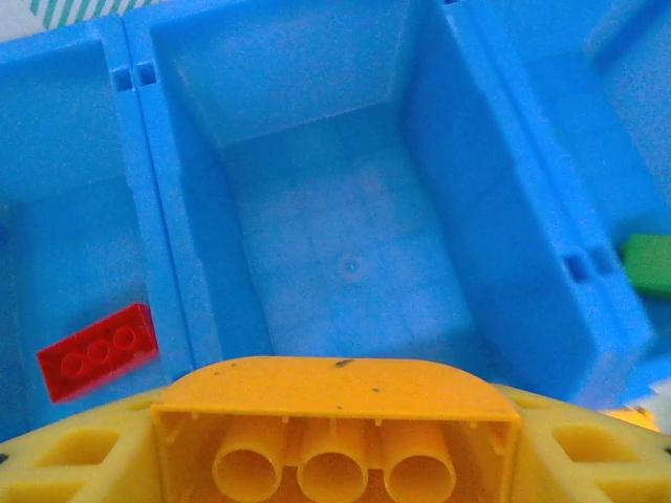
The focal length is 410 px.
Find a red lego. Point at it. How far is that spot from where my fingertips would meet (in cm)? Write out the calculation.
Where the fingertips would meet: at (333, 408), depth ≈ 9.3 cm
Red lego: at (98, 351), depth ≈ 23.5 cm
Forward = object depth - fingertip depth = 23.5 - 9.3 = 14.2 cm
Right of the fingertips ≈ -13.4 cm
Down from the fingertips ≈ 2.2 cm
Straight-line distance = sqrt(forward^2 + right^2 + down^2) = sqrt(14.2^2 + (-13.4)^2 + 2.2^2) = 19.6 cm
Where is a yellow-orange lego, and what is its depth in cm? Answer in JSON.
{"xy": [336, 414], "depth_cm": 6.5}
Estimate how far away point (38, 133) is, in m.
0.223
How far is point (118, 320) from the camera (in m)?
0.237
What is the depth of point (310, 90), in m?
0.264
